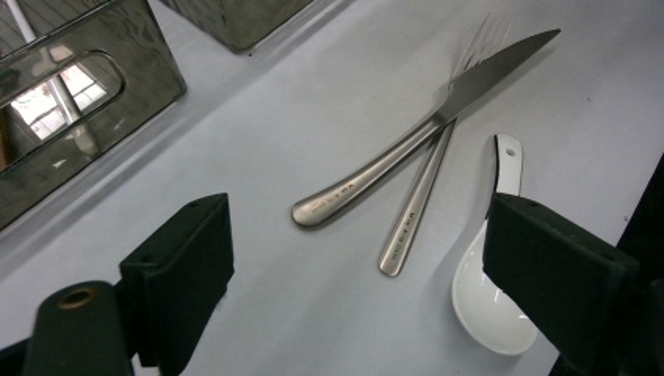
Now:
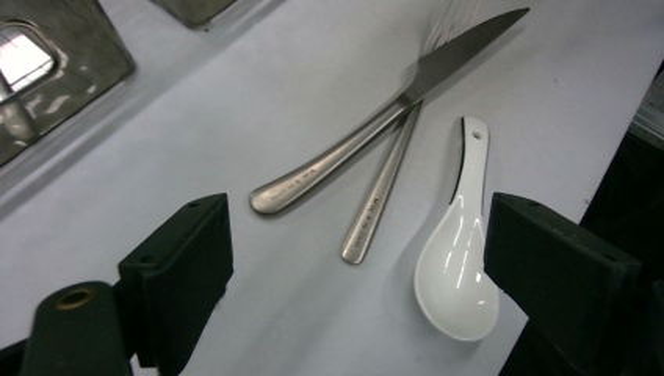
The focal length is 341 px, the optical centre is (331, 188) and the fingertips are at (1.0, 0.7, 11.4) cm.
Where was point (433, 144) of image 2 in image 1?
[466, 161]
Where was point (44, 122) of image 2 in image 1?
[107, 140]
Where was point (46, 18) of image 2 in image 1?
[117, 48]
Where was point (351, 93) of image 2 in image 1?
[386, 112]
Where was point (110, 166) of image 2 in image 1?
[163, 180]
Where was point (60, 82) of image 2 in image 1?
[122, 104]
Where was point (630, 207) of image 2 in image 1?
out of view
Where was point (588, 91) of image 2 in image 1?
[623, 110]
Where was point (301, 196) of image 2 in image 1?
[340, 210]
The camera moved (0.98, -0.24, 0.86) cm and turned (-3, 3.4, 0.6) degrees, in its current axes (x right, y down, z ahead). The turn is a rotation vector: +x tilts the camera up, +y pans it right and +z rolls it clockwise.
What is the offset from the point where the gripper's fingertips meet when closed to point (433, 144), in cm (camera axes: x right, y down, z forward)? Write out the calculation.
Match in image 1: (466, 161)
Lens distortion: small, but the point shifts too little to triangulate reliably
Estimated depth ≈ 21.0 cm
Right of the camera = (x - centre x) · depth / focal length = (433 - 331) · 21.0 / 341 = 6.3 cm
Down from the camera = (y - centre y) · depth / focal length = (144 - 188) · 21.0 / 341 = -2.7 cm
From the fingertips = (right, down, depth) - fingertips = (6.3, -2.7, 21.0) - (1.0, 0.7, 11.4) = (5.3, -3.4, 9.6) cm
Between the fingers? no
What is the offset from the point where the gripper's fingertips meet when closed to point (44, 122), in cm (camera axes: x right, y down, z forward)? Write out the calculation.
Match in image 1: (107, 140)
Lens distortion: small
With the camera's turn undone = (107, 140) rotated by (3, -3.4, -0.6) degrees = (74, 122)
Disparity in x = 74 - 44 = 30 px
Pixels from centre = 74 - 331 = -257 px
Depth = (focal length · move right - pixels from centre · move ahead) / disparity = (341 · 0.98 - (-257) · 0.86) / 30 = (334.18 - (-221.02)) / 30 = 555.2 / 30 = 18.5 cm
Right of the camera ≈ -15.8 cm
Down from the camera ≈ -3.6 cm
From the fingertips = (right, down, depth) - fingertips = (-15.8, -3.6, 18.5) - (1.0, 0.7, 11.4) = (-16.8, -4.3, 7.1) cm
Between the fingers? no
